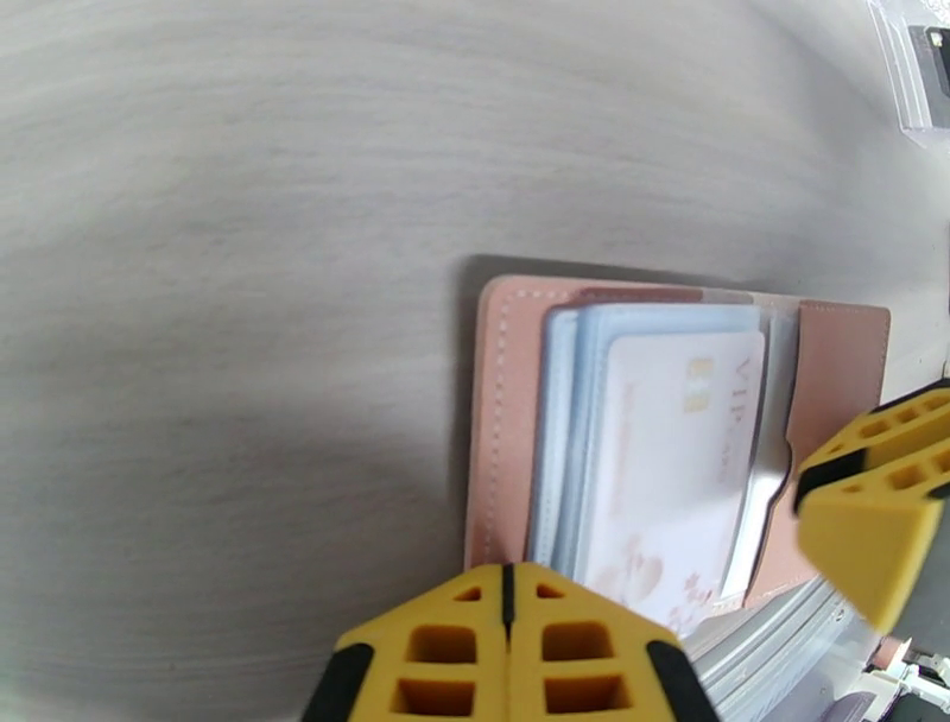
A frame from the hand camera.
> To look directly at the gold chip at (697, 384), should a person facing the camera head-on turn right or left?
left
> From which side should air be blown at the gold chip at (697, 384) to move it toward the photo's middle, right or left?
right
